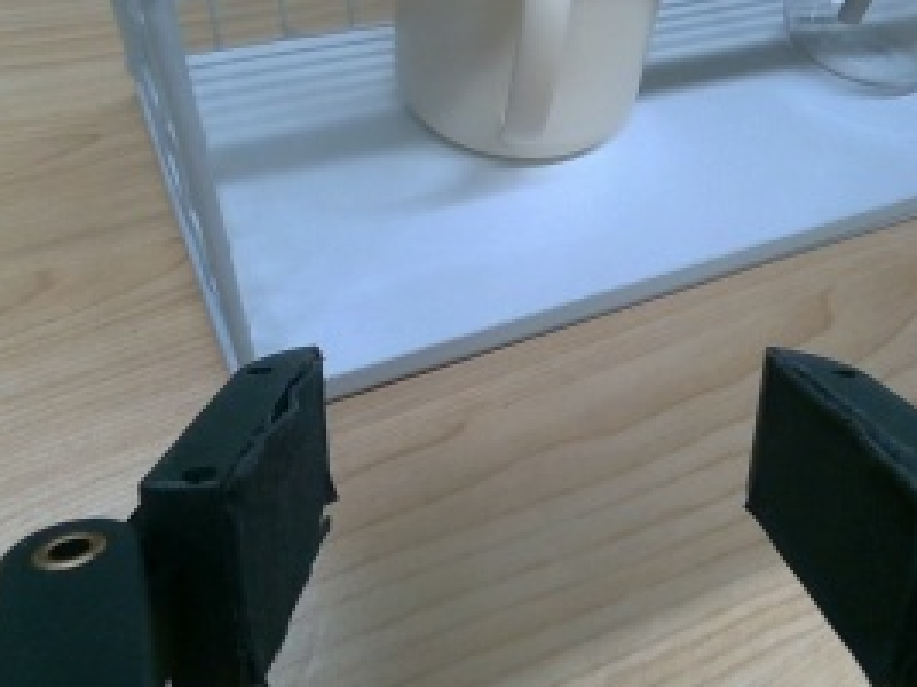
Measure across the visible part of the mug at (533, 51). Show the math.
Real span ≈ 7.7 cm
Endpoints: (396, 51), (643, 51)
Span in the image = 643 - 396 = 247 px
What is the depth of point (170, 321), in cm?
21.4
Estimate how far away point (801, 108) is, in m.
0.280
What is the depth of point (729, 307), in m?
0.238
